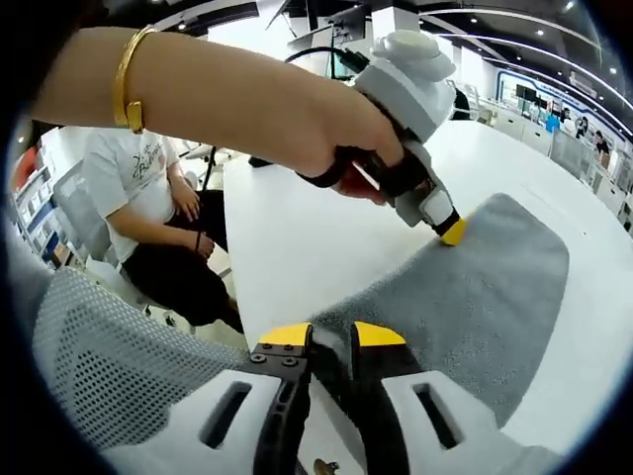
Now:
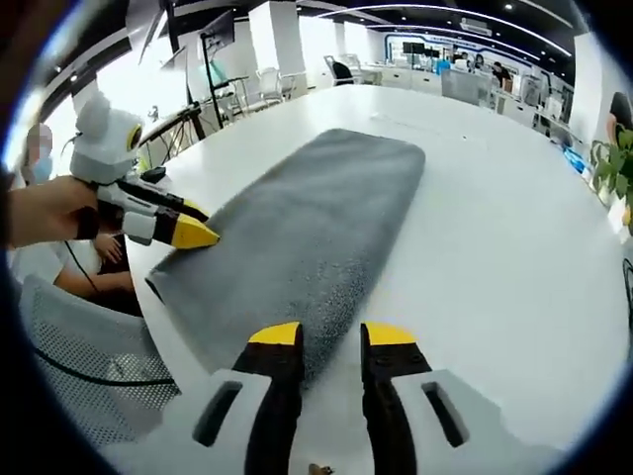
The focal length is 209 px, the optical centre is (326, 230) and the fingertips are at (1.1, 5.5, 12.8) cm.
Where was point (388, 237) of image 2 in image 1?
[540, 347]
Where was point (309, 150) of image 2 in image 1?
[485, 214]
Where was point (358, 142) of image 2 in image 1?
[523, 220]
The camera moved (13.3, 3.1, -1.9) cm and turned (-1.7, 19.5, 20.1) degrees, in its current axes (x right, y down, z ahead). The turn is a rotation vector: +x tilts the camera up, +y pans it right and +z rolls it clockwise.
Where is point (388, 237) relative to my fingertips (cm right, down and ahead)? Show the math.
In image 1: (540, 347)
Lens distortion: too large to triangulate
Estimated depth ≈ 17.6 cm
Right of the camera = (x − centre x) × depth ÷ focal length = (388 − 326) × 17.6 ÷ 209 = 5.2 cm
Down from the camera = (y − centre y) × depth ÷ focal length = (237 − 230) × 17.6 ÷ 209 = 0.6 cm
Offset = (right, down, depth) − fingertips = (5.2, 0.6, 17.6) − (1.1, 5.5, 12.8) = (4.1, -4.9, 4.8) cm
Would the fingertips close on that exact spot? no
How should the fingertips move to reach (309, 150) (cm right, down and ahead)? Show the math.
In image 1: (485, 214)
Lens distortion: too large to triangulate
Estimated depth ≈ 28.4 cm
Right of the camera ≈ -2.5 cm
Down from the camera ≈ -11.4 cm
Offset = (right, down, depth) − fingertips = (-2.5, -11.4, 28.4) − (1.1, 5.5, 12.8) = (-3.6, -16.9, 15.6) cm
Would the fingertips close on that exact spot? no
